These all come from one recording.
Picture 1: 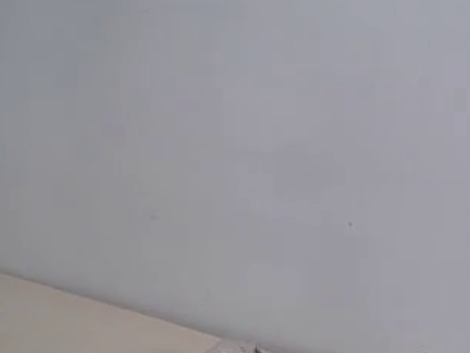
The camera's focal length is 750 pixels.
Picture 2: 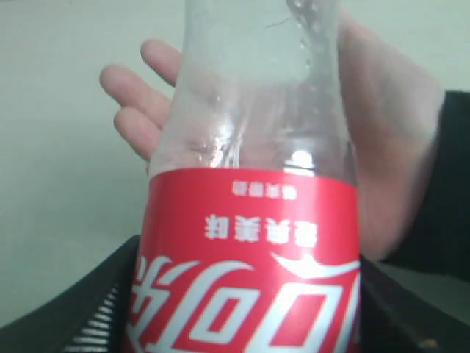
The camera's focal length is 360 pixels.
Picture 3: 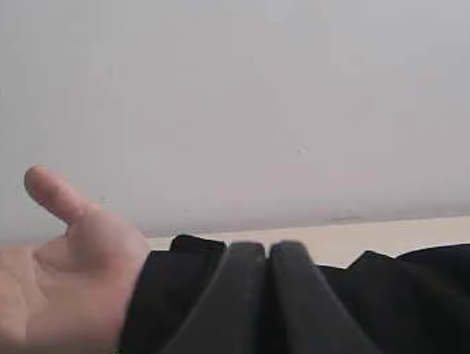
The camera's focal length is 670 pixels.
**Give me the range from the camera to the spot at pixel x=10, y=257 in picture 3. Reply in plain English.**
It's 36.8 centimeters away.

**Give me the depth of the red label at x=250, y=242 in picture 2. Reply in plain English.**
It's about 7.4 centimeters away.

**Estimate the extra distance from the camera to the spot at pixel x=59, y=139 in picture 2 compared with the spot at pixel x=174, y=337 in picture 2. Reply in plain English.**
Around 27.1 centimeters, I think.

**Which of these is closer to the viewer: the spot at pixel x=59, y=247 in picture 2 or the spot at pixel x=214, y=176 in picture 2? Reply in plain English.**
The spot at pixel x=214, y=176 in picture 2 is closer.

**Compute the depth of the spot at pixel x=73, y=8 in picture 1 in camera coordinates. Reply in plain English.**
That's 83.2 centimeters.

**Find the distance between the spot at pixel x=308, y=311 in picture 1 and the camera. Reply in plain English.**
Estimated at 81.0 centimeters.

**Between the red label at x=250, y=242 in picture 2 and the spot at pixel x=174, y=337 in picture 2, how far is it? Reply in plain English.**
Around 2.3 centimeters.

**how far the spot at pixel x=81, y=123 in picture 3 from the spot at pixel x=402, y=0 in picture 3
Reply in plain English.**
~34.5 centimeters

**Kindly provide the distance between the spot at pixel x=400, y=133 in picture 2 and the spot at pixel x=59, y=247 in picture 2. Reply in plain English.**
That's roughly 26.4 centimeters.

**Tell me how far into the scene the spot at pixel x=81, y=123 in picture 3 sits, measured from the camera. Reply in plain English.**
Somewhere near 68.2 centimeters.

